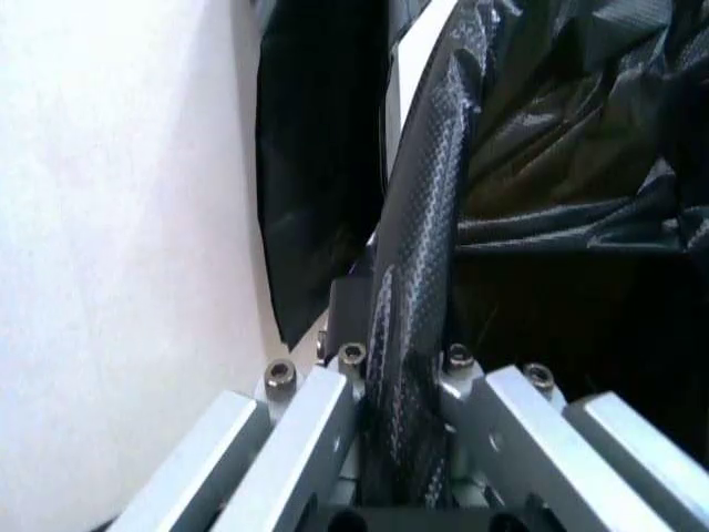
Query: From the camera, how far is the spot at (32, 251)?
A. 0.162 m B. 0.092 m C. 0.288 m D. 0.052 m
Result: C. 0.288 m
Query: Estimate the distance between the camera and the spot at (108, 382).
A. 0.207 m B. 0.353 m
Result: B. 0.353 m
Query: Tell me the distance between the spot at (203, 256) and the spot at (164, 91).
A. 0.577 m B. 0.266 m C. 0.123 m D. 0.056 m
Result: C. 0.123 m
